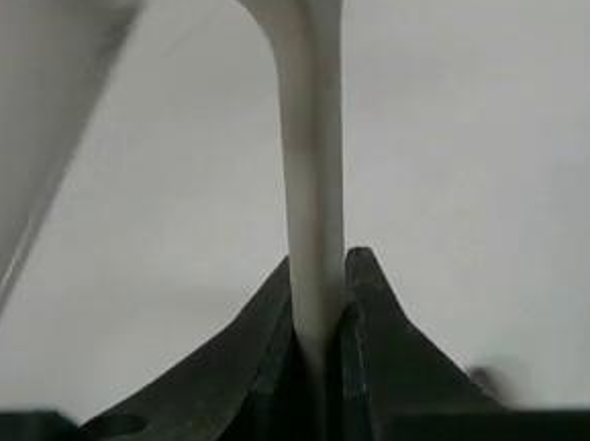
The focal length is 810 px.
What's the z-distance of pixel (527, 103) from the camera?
41.4 cm
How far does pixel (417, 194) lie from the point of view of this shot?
44.3 cm
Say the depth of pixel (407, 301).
41.8 cm
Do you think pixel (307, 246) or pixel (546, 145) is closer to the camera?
pixel (307, 246)
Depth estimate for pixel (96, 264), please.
66.0 cm
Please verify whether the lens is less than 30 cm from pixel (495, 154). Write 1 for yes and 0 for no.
0
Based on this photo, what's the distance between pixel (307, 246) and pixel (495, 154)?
33.1 cm
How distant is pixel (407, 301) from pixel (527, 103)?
12.1 cm
